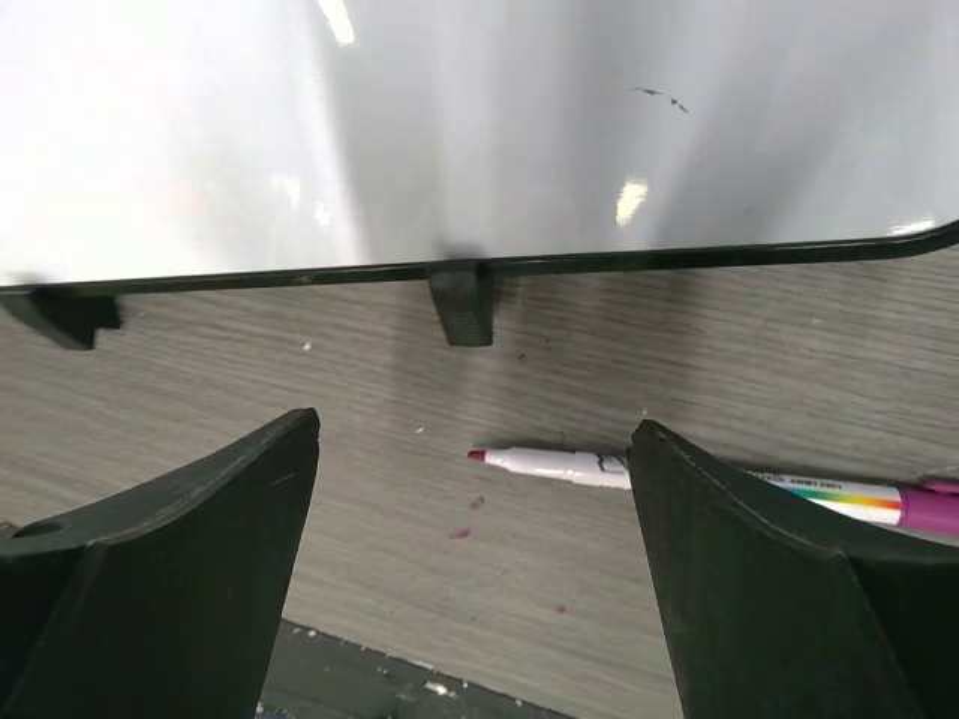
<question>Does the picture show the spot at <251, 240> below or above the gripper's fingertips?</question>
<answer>In the picture, the spot at <251, 240> is above the gripper's fingertips.</answer>
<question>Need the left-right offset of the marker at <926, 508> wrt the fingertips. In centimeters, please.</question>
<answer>It's 13cm to the right.</answer>
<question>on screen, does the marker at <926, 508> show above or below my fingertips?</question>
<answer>The marker at <926, 508> appears below the fingertips in the picture.</answer>
